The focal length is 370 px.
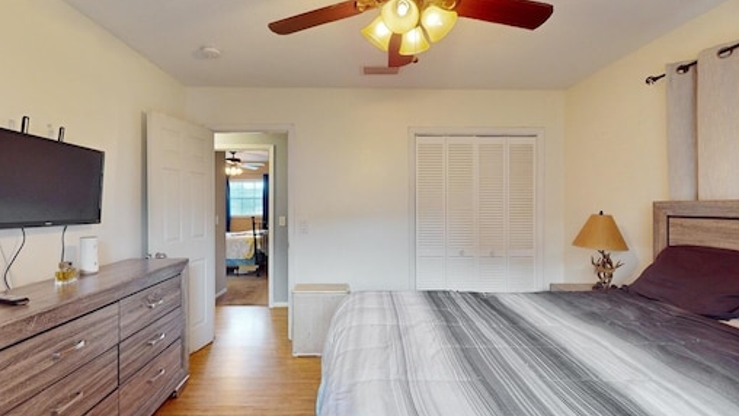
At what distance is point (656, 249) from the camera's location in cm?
249

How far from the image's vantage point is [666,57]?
8.20ft

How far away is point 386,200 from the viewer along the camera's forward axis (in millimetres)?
3601

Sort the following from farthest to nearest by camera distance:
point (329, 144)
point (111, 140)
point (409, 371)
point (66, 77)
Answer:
point (329, 144), point (111, 140), point (66, 77), point (409, 371)

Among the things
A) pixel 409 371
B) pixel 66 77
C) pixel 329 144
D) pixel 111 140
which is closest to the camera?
pixel 409 371

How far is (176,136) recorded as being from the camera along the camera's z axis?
9.70ft

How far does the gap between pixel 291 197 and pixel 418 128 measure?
1.39 meters

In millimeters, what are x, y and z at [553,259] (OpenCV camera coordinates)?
(1811, 509, 3713)

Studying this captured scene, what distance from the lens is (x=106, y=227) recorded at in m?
2.36

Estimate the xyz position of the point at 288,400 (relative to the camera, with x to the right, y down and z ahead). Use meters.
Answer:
(-0.52, 1.22, 2.34)

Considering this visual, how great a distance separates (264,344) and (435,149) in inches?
95.0

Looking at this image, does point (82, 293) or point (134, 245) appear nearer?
point (82, 293)

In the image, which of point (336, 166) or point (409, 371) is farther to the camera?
point (336, 166)

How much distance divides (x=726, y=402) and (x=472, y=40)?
7.36 feet

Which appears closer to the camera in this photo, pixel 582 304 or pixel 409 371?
pixel 409 371

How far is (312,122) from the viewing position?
3522mm

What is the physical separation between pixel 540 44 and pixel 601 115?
3.26 feet

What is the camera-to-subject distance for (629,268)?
9.32 ft

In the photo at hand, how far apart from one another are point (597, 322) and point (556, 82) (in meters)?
2.47

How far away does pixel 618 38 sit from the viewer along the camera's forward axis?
8.36 ft

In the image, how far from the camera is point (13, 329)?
3.95 feet

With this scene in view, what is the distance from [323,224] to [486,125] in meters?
1.85

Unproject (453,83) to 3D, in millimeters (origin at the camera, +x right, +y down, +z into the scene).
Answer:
(761, -1141, 3405)
